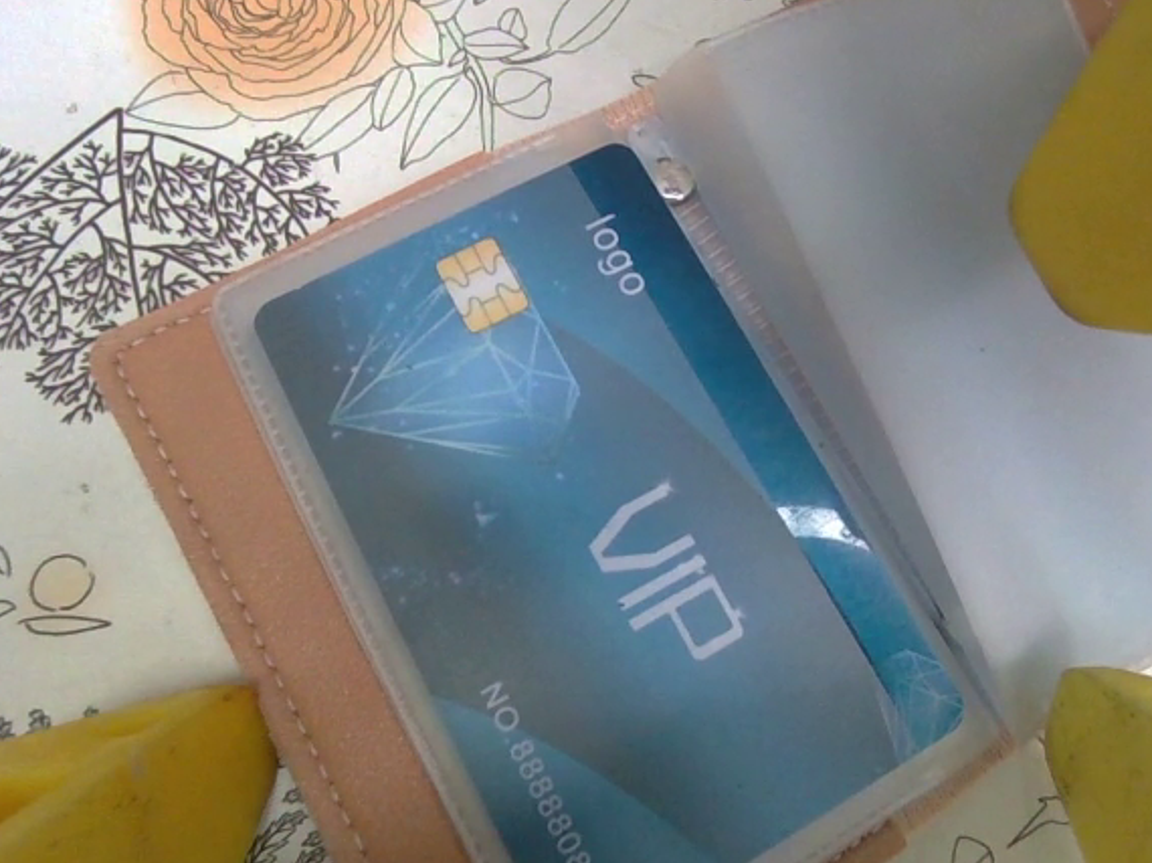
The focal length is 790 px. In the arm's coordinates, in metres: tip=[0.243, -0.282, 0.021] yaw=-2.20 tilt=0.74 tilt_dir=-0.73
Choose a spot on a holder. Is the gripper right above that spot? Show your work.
Holder: pixel (188, 488)
Where the gripper would land: (654, 715)
Error right in the image ≈ -0.058 m
Error up in the image ≈ 0.027 m
Image right, in the arm's axes = (cos(yaw), sin(yaw)) = (cos(-2.20), sin(-2.20)) = (-0.589, -0.808)
Image up, in the arm's axes = (-sin(yaw), cos(yaw)) = (0.808, -0.589)
Move = error right × image right + error up × image up = -0.058 × (-0.589, -0.808) + 0.027 × (0.808, -0.589) = (0.056, 0.031) m
Goal = tip + move = (0.243, -0.282) + (0.056, 0.031) = (0.299, -0.251) m
Distance to move = √(0.056² + 0.031²) = 0.064 m
Lined up (within 0.02 m)? 0.064 ≥ 0.02, so no
